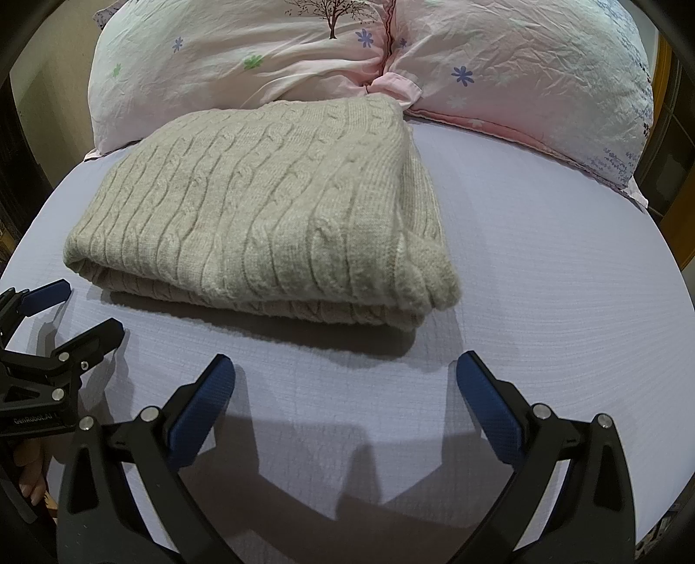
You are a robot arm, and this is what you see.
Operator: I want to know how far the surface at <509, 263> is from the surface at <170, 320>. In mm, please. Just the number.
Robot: 196
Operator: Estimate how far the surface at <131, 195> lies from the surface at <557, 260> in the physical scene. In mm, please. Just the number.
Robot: 272
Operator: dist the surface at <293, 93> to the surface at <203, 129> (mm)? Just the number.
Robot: 164
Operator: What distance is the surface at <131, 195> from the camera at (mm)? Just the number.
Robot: 108
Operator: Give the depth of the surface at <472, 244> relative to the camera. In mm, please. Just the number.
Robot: 148
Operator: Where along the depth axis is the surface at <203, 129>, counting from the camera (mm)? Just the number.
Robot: 131
